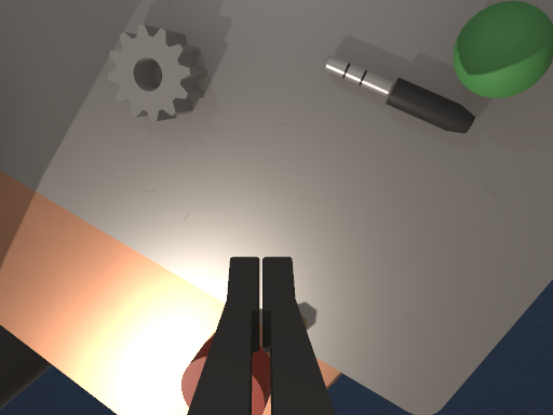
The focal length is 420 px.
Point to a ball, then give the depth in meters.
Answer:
(503,49), 0.139 meters

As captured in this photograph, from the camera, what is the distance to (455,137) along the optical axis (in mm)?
180

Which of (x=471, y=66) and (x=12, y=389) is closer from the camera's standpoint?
(x=471, y=66)

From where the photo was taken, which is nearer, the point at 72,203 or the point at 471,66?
the point at 471,66

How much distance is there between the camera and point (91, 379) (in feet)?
0.91

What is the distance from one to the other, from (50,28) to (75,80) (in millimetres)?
27

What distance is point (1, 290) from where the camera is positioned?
0.28 metres

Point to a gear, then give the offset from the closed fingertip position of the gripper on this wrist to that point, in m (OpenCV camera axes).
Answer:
(143,72), offset (-0.057, -0.083, 0.073)

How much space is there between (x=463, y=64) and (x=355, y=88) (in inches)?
1.85

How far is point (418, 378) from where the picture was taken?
216 millimetres

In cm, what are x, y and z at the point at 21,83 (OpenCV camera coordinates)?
(-13.7, -6.6, 22.8)

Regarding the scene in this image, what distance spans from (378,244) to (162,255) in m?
0.12

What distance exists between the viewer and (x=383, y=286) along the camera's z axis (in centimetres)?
20.7

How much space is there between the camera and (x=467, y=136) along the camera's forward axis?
179 millimetres

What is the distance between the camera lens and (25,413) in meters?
1.68

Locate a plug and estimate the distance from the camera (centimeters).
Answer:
[407, 97], 17.0 centimeters

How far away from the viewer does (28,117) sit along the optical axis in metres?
0.23

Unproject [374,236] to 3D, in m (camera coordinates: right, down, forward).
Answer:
(0.046, 0.014, 0.201)

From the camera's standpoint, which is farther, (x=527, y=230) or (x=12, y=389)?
(x=12, y=389)

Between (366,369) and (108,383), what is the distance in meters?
0.17
